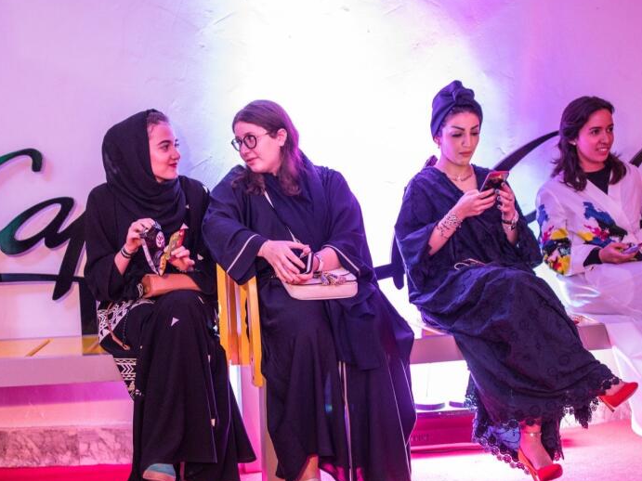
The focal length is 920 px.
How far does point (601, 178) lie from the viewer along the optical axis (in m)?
4.08

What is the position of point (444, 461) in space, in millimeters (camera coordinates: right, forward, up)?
(499, 3732, -892)

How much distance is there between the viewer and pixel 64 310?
405 cm

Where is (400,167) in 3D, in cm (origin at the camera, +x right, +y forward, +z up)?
(37, 432, 34)

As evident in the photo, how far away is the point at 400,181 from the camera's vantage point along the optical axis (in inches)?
170

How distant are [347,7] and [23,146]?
159cm

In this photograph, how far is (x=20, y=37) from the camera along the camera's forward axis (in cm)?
402

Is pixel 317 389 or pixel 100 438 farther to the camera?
pixel 100 438

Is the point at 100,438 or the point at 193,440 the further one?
the point at 100,438

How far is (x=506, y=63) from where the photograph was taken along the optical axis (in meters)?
4.40

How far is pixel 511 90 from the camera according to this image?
440cm

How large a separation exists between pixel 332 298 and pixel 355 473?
1.99 ft

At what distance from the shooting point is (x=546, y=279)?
14.7ft

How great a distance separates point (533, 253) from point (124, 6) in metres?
2.07

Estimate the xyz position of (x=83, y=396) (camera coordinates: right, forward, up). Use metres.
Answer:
(-1.06, 4.07, -0.70)

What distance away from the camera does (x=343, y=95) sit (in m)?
4.27

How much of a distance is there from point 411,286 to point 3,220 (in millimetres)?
1812

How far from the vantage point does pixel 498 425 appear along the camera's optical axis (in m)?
3.39

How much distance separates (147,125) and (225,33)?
2.61 ft

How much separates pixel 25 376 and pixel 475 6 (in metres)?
2.62

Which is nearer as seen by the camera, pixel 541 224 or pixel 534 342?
pixel 534 342
